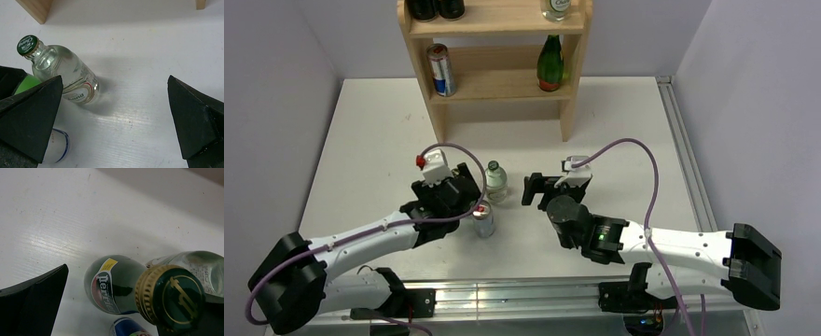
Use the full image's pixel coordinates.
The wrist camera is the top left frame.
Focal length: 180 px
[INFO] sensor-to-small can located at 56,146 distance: 27.5 centimeters.
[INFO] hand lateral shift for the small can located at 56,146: Left: 9.2 centimeters.
